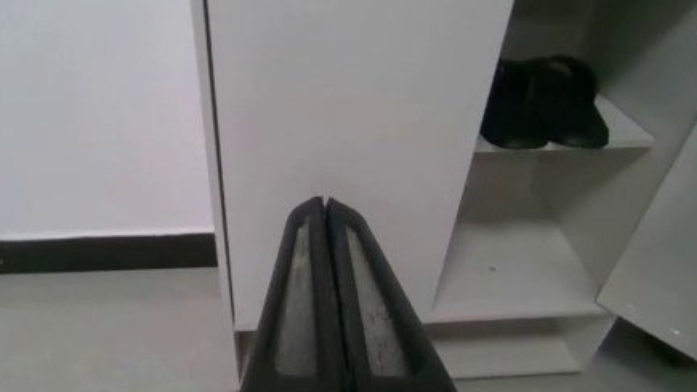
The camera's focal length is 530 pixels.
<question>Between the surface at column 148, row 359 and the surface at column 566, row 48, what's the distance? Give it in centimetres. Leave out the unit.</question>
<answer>61.2</answer>
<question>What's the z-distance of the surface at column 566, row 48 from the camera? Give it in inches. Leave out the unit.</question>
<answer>25.4</answer>
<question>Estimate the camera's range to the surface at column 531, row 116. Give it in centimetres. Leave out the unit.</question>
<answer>53.5</answer>
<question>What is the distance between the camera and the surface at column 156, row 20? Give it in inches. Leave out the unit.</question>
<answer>21.3</answer>
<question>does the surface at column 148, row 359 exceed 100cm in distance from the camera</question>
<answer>No</answer>
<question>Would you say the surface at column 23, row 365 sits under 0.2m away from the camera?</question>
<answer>No</answer>
